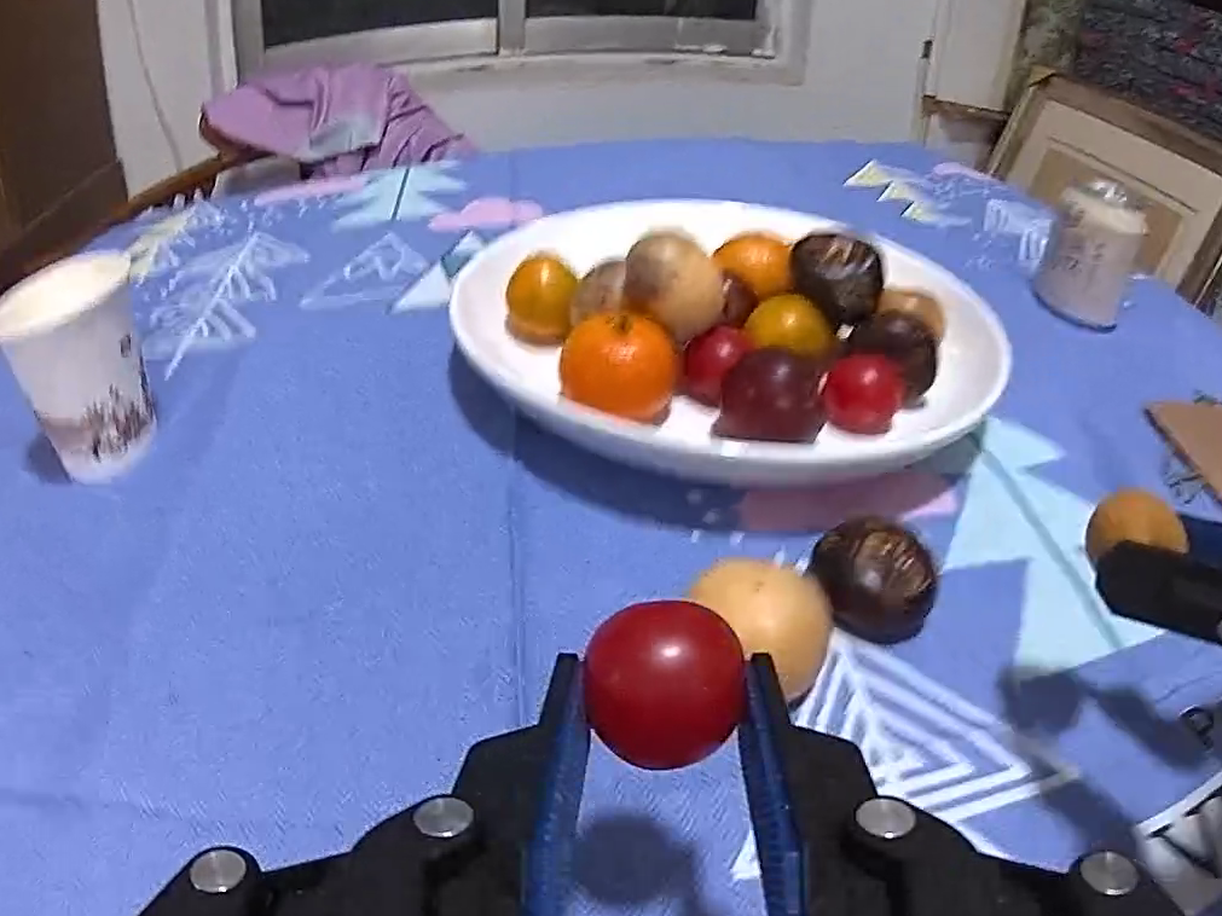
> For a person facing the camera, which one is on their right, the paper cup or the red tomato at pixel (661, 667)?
the paper cup
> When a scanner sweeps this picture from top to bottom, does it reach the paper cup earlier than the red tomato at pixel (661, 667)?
yes
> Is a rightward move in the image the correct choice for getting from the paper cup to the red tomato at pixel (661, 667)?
yes
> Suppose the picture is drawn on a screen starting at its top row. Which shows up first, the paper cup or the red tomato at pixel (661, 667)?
the paper cup
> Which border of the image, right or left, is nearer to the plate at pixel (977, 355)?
right
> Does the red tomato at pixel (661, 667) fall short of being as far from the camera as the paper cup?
yes
